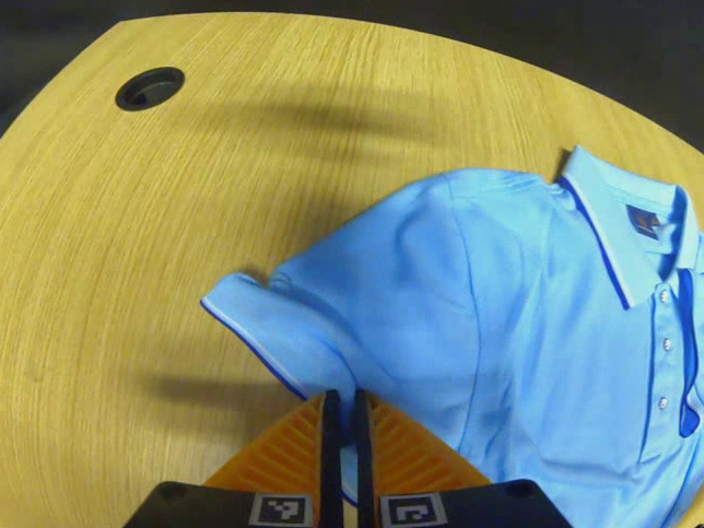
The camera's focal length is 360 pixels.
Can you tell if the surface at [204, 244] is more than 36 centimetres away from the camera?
No.
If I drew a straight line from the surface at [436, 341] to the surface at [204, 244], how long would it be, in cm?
Approximately 13.1 centimetres.
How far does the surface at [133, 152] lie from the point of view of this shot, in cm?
Approximately 18.7 centimetres.
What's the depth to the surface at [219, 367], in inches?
Approximately 6.0 inches.
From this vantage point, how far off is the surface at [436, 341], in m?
Approximately 0.159 metres.
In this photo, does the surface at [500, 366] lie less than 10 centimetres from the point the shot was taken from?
No.
